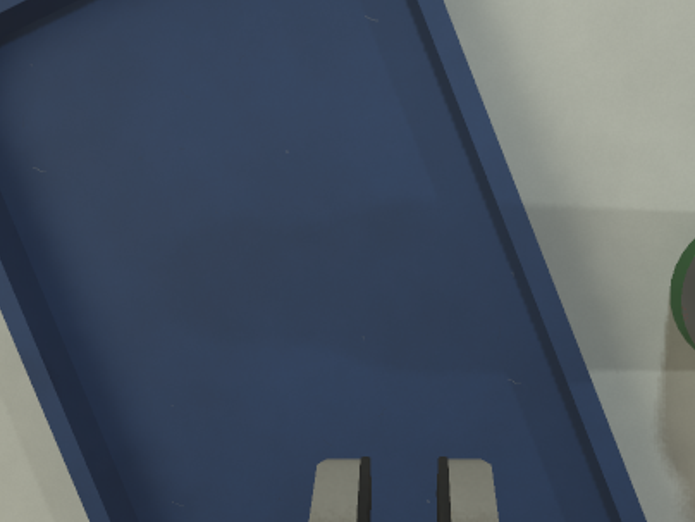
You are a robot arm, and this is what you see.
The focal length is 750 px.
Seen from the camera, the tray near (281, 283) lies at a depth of 0.233 m.
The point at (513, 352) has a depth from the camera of 0.220 m.
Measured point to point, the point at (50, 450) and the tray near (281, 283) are 0.099 m apart.
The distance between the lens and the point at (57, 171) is 0.246 m.
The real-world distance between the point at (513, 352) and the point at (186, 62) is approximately 0.132 m.
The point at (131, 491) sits 0.248 m from the camera.
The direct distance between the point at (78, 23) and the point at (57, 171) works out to 0.046 m.
